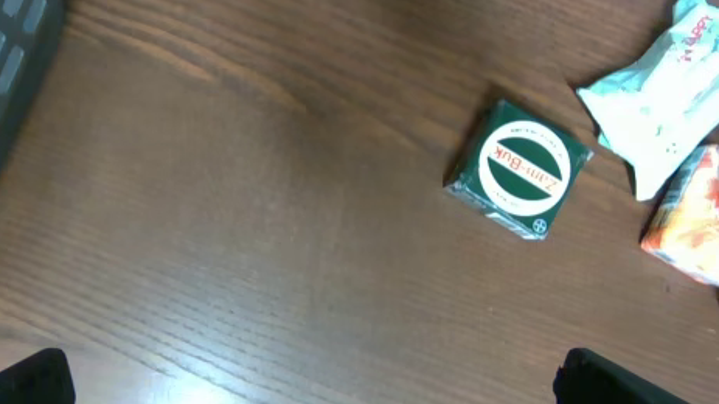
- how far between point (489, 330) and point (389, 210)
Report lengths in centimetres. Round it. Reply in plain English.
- Straight line: 10 cm.
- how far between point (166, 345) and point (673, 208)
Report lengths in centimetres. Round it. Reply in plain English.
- Straight line: 32 cm.
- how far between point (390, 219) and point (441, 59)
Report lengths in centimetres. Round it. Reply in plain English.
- Straight line: 11 cm.
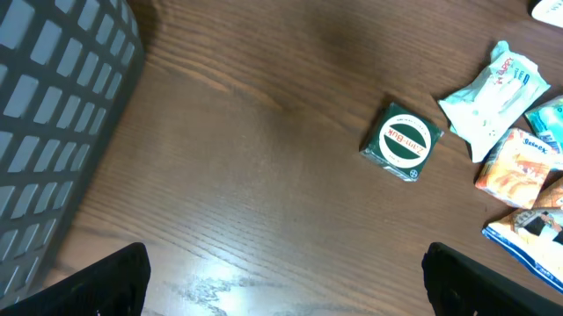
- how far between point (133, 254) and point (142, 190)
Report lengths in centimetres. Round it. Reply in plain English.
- Straight line: 25 cm.
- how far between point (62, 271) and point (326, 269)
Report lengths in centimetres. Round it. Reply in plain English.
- Straight line: 28 cm.
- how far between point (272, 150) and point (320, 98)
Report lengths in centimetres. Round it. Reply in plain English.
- Straight line: 8 cm.
